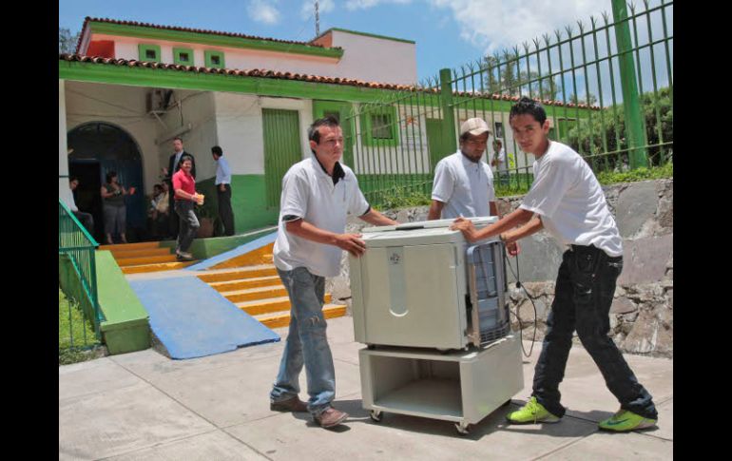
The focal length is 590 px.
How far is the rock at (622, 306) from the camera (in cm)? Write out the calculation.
Edges: (611, 307), (637, 307)
Actual span ≈ 23.0 cm
Span in the image = 637 - 611 = 26 px
Depth = focal length · actual span / span in the image = 590 · 23.0 / 26 = 521.9 cm
